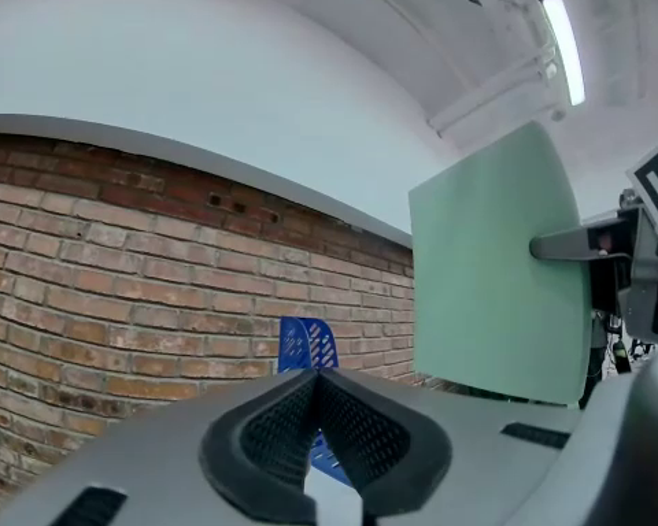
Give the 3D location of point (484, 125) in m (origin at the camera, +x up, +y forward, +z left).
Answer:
(1.605, 1.848, -1.817)

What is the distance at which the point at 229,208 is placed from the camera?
0.564 metres

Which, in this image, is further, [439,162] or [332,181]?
[439,162]

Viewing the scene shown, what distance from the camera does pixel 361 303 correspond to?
2.592 feet

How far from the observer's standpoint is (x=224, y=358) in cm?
46.3

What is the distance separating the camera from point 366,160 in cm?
80.0

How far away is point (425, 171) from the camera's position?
1.185 meters

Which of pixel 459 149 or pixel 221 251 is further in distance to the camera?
pixel 459 149

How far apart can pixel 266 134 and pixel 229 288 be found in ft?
1.475

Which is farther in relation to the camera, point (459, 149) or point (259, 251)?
point (459, 149)

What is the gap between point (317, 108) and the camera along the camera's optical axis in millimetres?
699

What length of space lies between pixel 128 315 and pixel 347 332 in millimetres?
656

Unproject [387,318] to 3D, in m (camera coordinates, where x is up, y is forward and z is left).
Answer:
(-0.238, 0.859, -0.252)

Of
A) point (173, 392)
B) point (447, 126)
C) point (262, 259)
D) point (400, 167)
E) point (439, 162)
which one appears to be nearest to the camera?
point (173, 392)

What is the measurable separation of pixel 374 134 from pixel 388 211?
43.1cm

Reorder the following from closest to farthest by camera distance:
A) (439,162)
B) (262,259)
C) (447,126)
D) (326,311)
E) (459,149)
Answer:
(262,259) → (326,311) → (439,162) → (447,126) → (459,149)

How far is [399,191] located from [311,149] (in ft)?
1.542

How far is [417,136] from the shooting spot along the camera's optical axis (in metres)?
1.302

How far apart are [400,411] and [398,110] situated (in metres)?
1.699

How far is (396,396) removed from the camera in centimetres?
7.2

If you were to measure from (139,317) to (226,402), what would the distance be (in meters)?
0.507

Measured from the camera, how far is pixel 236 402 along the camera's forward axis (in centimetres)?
6.7

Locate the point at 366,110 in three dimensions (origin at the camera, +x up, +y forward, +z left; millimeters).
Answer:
(804, 945, -203)
